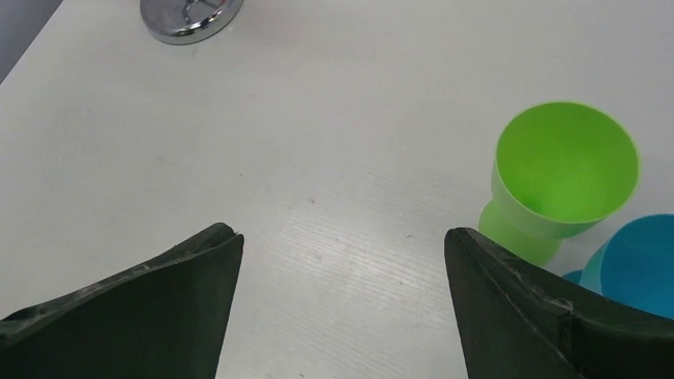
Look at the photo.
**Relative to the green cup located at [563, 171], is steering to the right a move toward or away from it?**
Toward.

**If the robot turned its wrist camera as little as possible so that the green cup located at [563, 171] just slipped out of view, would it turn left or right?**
Left.

